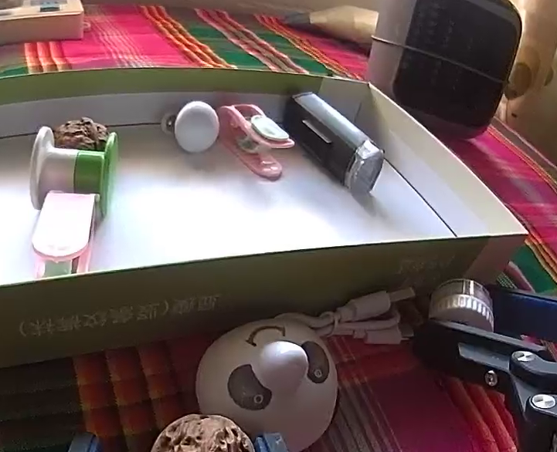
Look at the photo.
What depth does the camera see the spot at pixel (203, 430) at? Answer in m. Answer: 0.102 m
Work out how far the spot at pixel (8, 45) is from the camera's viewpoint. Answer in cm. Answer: 32.8 cm
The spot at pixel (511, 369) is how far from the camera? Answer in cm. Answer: 13.0 cm
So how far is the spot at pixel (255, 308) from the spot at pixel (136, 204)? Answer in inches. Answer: 3.1 in
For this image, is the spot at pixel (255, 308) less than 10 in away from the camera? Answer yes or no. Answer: Yes
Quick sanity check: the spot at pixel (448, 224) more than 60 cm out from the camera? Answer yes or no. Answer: No
